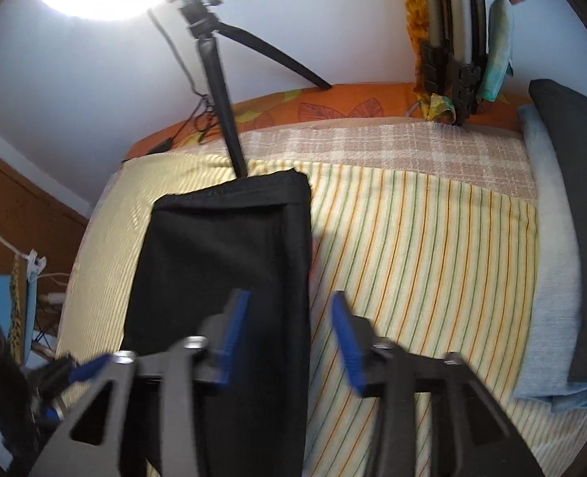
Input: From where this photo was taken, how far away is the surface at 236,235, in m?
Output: 0.151 metres
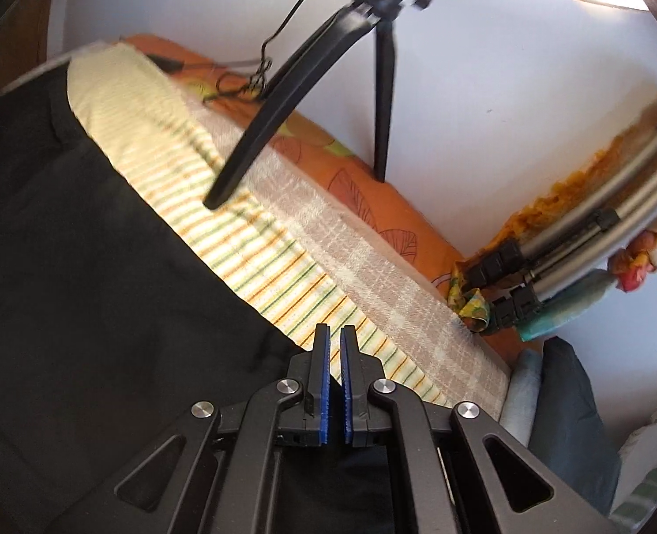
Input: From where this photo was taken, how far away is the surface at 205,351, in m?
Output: 0.104 metres
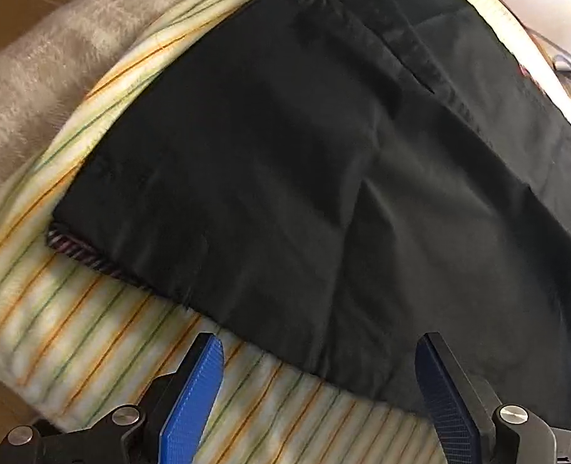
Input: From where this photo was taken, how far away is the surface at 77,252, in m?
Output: 0.114 metres
